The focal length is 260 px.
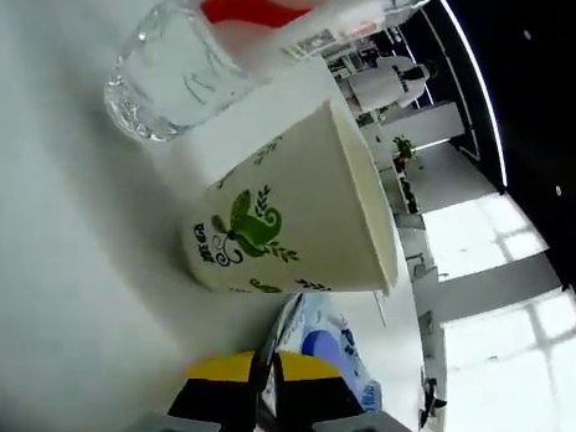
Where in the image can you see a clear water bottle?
(216,47)

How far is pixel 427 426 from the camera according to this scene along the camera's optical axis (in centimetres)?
102.7

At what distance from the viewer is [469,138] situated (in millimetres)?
4688

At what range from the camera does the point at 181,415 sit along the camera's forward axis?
0.054 metres

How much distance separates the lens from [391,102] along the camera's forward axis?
7.569 feet

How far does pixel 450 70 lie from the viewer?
160.07 inches

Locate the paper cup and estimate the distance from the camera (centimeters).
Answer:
(297, 221), 7.7 centimeters

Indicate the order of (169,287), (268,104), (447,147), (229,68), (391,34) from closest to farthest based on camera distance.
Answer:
(229,68), (169,287), (268,104), (391,34), (447,147)

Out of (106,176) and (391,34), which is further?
(391,34)

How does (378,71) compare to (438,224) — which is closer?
(378,71)

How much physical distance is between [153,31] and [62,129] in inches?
2.03

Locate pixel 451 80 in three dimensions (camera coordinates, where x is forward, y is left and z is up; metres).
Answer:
(4.260, -3.529, 2.966)

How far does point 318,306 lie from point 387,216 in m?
0.100

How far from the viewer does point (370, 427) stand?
0.051 meters

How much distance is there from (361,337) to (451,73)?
235.76 inches

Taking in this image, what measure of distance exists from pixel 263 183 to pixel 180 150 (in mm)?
69

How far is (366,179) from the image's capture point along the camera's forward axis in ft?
0.371

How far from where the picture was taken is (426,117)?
491.1 cm

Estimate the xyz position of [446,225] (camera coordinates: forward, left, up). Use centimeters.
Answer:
(378.4, -263.2, -10.1)
